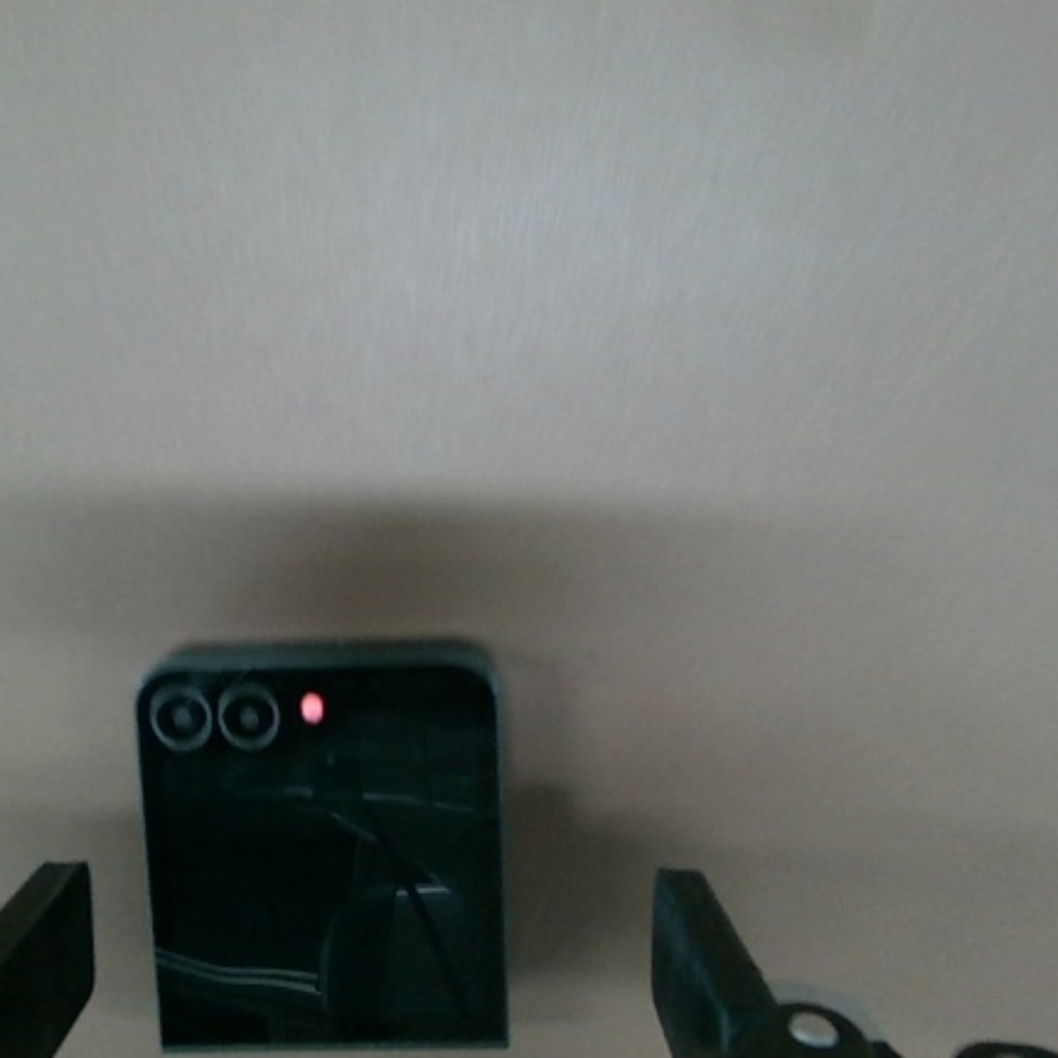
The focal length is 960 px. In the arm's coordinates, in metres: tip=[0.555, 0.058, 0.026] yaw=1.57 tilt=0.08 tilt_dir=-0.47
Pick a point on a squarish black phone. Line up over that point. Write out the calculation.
Squarish black phone: at (328, 845)
Where the gripper would land: (384, 843)
Gap right in the image ≈ -0.011 m
Gap up in the image ≈ 0.000 m
Image right, in the arm's axes = (cos(yaw), sin(yaw)) = (cos(1.57), sin(1.57)) = (0.001, 1.000)
Image up, in the arm's axes = (-sin(yaw), cos(yaw)) = (-1.000, 0.001)
Move = gap right × image right + gap up × image up = -0.011 × (0.001, 1.000) + 0.000 × (-1.000, 0.001) = (0.000, -0.011) m
Goal = tip + move = (0.555, 0.058) + (0.000, -0.011) = (0.555, 0.047) m
Length of the move = √(0.000² + (-0.011)²) = 0.011 m
Already lined up (within 0.02 m)? 0.011 < 0.02, so yes
